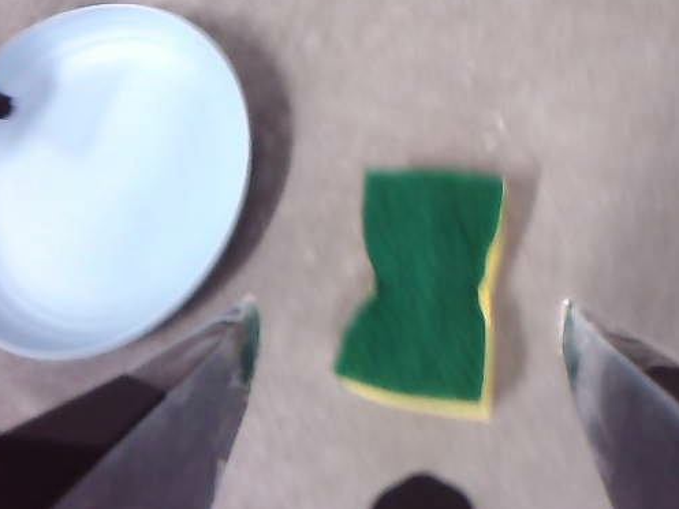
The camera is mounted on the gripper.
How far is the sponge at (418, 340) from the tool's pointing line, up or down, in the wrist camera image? down 0.077 metres
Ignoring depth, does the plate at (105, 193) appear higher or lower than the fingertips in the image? higher
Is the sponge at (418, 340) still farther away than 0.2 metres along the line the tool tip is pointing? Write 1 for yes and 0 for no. 0
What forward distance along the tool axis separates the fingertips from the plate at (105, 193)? 0.231 metres
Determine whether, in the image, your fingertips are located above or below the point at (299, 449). above
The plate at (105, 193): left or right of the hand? left
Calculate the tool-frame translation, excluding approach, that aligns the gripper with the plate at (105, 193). left 0.182 metres; down 0.058 metres
